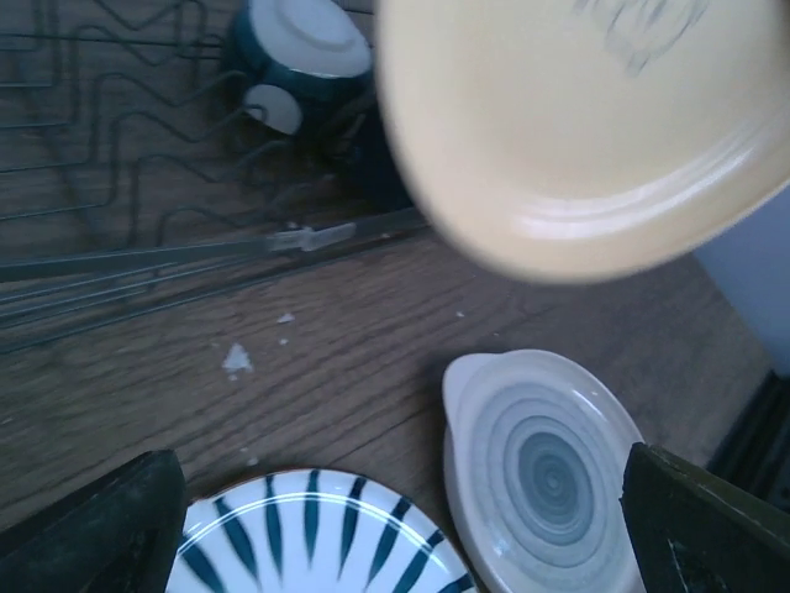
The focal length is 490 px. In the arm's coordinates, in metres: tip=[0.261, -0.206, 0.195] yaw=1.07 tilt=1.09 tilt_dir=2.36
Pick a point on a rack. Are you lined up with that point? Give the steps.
Rack: pixel (149, 200)
Spot straight below the gripper: (230, 558)
Gap right in the image ≈ -0.085 m
Gap up in the image ≈ 0.197 m
Image right, in the arm's axes = (cos(yaw), sin(yaw)) = (cos(1.07), sin(1.07)) = (0.480, 0.877)
Image up, in the arm's axes = (-sin(yaw), cos(yaw)) = (-0.877, 0.480)
Move = gap right × image right + gap up × image up = -0.085 × (0.480, 0.877) + 0.197 × (-0.877, 0.480) = (-0.214, 0.020) m
Goal = tip + move = (0.261, -0.206) + (-0.214, 0.020) = (0.047, -0.186) m
Length of the move = √((-0.214)² + 0.020²) = 0.215 m
Lined up (within 0.02 m)? 0.215 ≥ 0.02, so no
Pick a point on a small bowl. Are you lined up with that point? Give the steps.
Small bowl: pixel (303, 56)
Spot straight below the gripper: (230, 558)
Gap right in the image ≈ -0.020 m (as if seen from straight overhead; perspective puts the point's pixel right of the landing spot)
Gap up in the image ≈ 0.298 m
Image right, in the arm's axes = (cos(yaw), sin(yaw)) = (cos(1.07), sin(1.07)) = (0.480, 0.877)
Image up, in the arm's axes = (-sin(yaw), cos(yaw)) = (-0.877, 0.480)
Move = gap right × image right + gap up × image up = -0.020 × (0.480, 0.877) + 0.298 × (-0.877, 0.480) = (-0.271, 0.126) m
Goal = tip + move = (0.261, -0.206) + (-0.271, 0.126) = (-0.010, -0.080) m
Length of the move = √((-0.271)² + 0.126²) = 0.299 m
Lined up (within 0.02 m)? 0.299 ≥ 0.02, so no
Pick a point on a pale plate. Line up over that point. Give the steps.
Pale plate: pixel (580, 138)
Spot straight below the gripper: (230, 558)
Gap right in the image ≈ 0.066 m
Gap up in the image ≈ 0.121 m
Image right, in the arm's axes = (cos(yaw), sin(yaw)) = (cos(1.07), sin(1.07)) = (0.480, 0.877)
Image up, in the arm's axes = (-sin(yaw), cos(yaw)) = (-0.877, 0.480)
Move = gap right × image right + gap up × image up = 0.066 × (0.480, 0.877) + 0.121 × (-0.877, 0.480) = (-0.074, 0.116) m
Goal = tip + move = (0.261, -0.206) + (-0.074, 0.116) = (0.187, -0.090) m
Length of the move = √((-0.074)² + 0.116²) = 0.138 m
Lined up already (within 0.02 m)? 0.138 ≥ 0.02, so no
